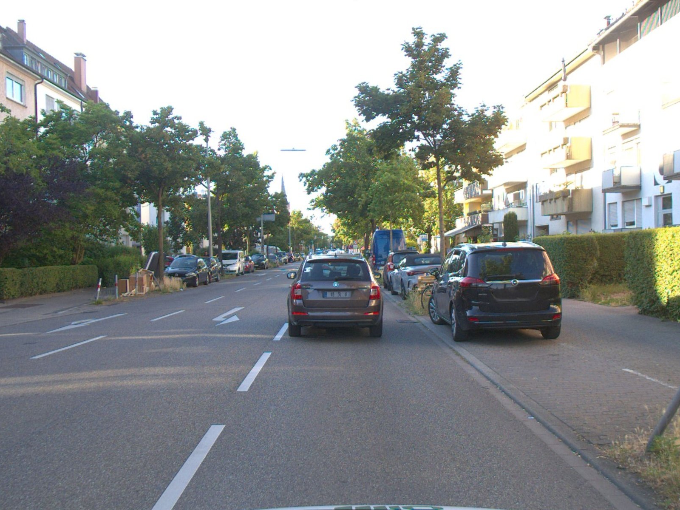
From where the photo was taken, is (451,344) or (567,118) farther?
(567,118)

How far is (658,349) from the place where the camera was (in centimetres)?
1001

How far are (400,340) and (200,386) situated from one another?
4930 millimetres

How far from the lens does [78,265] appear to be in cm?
2988

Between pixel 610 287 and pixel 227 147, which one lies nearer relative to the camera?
pixel 610 287

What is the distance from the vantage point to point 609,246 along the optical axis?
22.0 meters

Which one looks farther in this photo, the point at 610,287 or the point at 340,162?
the point at 340,162

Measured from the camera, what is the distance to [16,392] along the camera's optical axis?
25.2 feet

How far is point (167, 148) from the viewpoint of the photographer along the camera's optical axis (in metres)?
31.1

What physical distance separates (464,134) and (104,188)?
1807 cm

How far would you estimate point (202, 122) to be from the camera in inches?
1292

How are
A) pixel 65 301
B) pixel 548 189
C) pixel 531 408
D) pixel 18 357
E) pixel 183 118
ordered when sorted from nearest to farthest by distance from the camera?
pixel 531 408
pixel 18 357
pixel 65 301
pixel 183 118
pixel 548 189

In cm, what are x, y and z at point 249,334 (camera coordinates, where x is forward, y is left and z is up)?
(1279, 167, -140)

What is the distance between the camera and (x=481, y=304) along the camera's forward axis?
11184 millimetres

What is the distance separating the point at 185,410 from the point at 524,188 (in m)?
47.6

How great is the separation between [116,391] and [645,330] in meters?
9.22

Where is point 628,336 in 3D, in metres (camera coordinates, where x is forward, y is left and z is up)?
(11.52, -4.87, -1.31)

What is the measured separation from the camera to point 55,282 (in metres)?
27.5

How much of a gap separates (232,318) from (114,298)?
11.8 m

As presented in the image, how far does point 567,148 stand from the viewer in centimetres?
3809

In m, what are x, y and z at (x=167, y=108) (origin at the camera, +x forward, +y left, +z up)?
(30.15, 7.55, 6.11)

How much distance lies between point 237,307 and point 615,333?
10.6 metres

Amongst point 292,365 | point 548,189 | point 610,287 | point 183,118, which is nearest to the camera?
point 292,365
